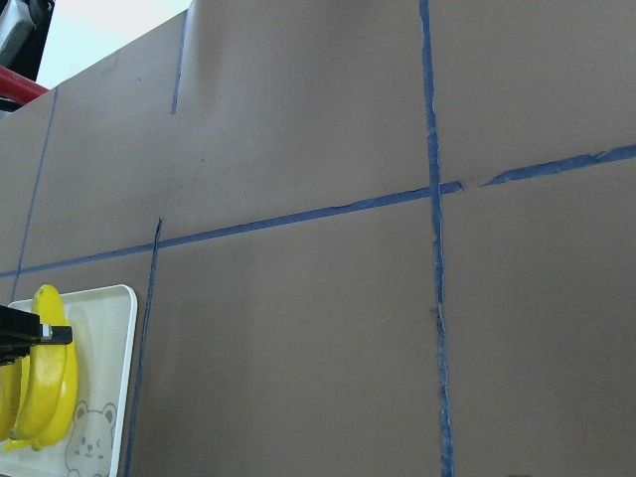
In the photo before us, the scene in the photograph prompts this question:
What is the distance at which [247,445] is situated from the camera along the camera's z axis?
46.7 cm

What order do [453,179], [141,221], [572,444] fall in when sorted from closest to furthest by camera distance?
[572,444]
[453,179]
[141,221]

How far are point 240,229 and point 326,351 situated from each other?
0.190 metres

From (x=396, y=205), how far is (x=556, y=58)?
18.3 cm

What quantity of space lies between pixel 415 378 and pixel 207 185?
14.53 inches

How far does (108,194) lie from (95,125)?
0.167 meters

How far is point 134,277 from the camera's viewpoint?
25.41 inches

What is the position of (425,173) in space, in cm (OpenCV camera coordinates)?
(10.0, -6.0, 43.1)

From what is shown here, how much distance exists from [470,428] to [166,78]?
65.7 centimetres

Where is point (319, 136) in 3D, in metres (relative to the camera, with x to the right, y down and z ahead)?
(0.000, -0.113, 0.517)

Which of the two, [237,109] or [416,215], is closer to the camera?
[416,215]

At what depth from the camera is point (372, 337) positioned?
420 mm

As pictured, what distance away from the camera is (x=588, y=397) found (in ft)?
1.041

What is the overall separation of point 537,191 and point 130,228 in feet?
1.808

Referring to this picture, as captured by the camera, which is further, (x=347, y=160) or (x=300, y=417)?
(x=347, y=160)

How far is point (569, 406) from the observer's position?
322 mm

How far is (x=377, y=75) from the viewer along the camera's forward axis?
49.3 centimetres

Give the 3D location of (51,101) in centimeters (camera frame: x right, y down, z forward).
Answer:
(-56.5, -28.5, 96.6)

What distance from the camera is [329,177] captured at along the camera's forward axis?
49.5 cm

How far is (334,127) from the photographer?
0.508 metres

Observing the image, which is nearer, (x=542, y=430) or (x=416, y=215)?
(x=542, y=430)

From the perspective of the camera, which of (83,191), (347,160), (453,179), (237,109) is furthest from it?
(83,191)

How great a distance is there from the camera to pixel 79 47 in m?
1.169
